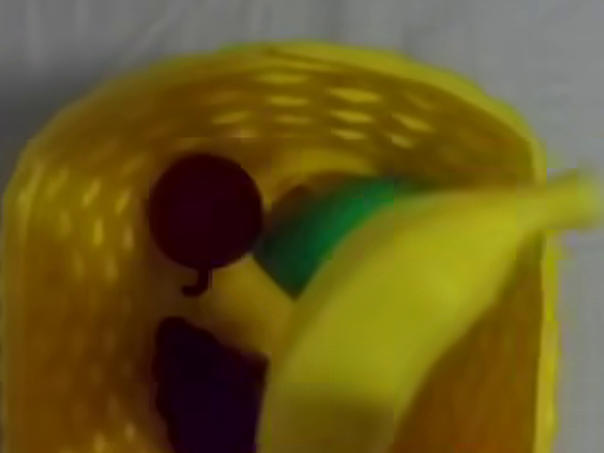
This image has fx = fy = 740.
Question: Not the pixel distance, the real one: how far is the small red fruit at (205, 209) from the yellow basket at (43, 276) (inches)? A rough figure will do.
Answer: It comes to 3 in.

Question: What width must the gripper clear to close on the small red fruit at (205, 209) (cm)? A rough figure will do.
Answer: About 5 cm.

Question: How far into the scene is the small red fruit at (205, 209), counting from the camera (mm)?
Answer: The camera is 306 mm from the small red fruit at (205, 209).

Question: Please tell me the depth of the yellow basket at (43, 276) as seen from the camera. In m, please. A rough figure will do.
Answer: 0.27 m from the camera.

